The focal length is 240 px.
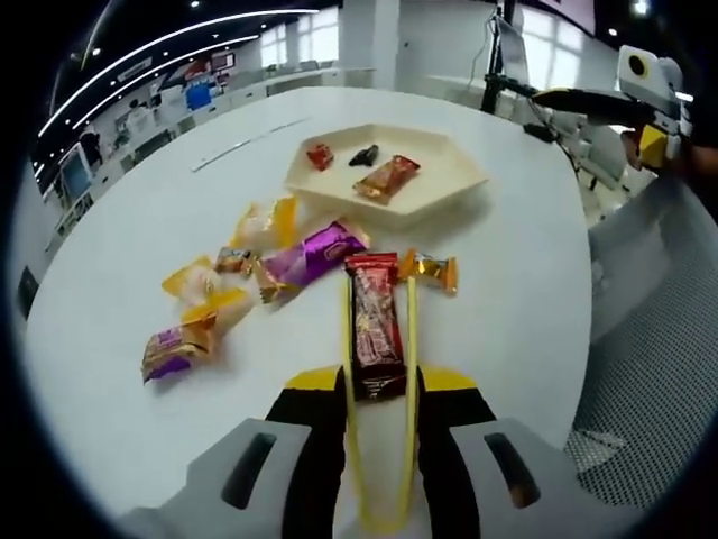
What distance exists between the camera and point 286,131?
1.283 feet

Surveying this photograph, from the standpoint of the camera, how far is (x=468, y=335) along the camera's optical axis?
13.9 centimetres

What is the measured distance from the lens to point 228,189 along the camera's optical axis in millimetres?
256

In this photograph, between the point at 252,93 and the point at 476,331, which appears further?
the point at 252,93

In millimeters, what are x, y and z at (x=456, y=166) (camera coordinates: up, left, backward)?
(119, -95, -256)

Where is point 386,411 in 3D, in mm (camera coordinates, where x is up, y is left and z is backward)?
(-78, -5, -110)

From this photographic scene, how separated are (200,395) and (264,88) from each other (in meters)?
2.66

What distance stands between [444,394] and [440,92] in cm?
493.5

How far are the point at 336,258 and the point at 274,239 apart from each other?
0.174 ft

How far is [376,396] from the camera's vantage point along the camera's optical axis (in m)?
0.11

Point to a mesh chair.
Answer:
[651, 371]

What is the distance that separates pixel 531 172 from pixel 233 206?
42.9 cm

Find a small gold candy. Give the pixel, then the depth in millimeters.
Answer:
(432,270), 160 millimeters

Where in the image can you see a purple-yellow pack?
(168,350)

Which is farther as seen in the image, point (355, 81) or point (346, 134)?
point (355, 81)

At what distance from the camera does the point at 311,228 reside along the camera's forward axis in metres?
0.20

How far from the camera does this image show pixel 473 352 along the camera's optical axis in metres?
0.13

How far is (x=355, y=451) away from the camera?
91 mm

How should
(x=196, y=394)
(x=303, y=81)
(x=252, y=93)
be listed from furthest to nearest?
(x=303, y=81)
(x=252, y=93)
(x=196, y=394)

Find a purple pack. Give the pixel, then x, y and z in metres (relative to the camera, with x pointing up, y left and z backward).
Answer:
(309, 253), at (0.009, 0.046, -0.158)

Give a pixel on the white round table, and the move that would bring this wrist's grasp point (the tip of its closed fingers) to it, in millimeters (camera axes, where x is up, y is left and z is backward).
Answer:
(527,281), offset (38, -126, -41)

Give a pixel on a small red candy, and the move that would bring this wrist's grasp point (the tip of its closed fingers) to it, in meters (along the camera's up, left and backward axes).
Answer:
(320, 155), offset (0.182, 0.065, -0.132)

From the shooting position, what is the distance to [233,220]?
21.2cm
